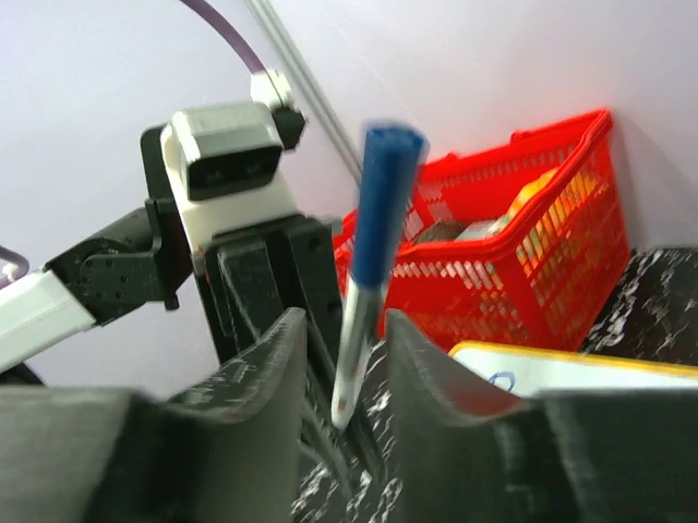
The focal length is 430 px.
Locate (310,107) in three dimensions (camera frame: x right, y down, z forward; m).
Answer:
(-0.097, -0.357, 0.958)

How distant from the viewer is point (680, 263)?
1.982ft

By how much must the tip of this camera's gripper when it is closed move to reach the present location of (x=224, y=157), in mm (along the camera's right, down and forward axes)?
(-51, -64, 26)

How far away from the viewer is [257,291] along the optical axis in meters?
0.196

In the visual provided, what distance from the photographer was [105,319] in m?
0.292

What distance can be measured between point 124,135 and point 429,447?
0.824m

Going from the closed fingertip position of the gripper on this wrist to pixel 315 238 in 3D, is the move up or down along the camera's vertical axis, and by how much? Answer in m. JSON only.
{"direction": "up", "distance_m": 0.033}

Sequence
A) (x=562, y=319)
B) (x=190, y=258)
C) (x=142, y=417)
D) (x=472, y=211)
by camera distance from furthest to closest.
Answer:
(x=472, y=211), (x=562, y=319), (x=190, y=258), (x=142, y=417)

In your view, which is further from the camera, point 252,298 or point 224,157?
point 252,298

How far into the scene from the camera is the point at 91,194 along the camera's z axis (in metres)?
0.714

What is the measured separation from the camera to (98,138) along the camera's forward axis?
0.719 metres

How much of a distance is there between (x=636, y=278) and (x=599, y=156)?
19.9cm

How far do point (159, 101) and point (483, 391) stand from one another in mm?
853

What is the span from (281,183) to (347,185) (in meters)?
0.809

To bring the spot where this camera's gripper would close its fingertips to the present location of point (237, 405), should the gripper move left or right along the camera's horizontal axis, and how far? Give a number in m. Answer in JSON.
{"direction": "left", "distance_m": 0.017}

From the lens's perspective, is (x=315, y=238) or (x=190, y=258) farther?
(x=190, y=258)

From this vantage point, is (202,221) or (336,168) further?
(336,168)

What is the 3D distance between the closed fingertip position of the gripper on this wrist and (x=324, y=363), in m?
0.062

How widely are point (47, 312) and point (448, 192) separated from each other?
2.329 feet

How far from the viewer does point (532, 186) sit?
1.895 ft

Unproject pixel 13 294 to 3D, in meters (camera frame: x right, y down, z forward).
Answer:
(-0.239, 0.020, 0.297)

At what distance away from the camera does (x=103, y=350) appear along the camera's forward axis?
736 millimetres

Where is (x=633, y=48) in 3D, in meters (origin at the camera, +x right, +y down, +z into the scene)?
(0.343, -0.267, 0.518)

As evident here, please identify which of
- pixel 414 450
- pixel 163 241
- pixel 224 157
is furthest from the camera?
pixel 163 241

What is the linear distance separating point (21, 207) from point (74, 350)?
245 mm

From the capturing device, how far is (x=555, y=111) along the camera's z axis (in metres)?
0.629

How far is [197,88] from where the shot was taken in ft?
2.651
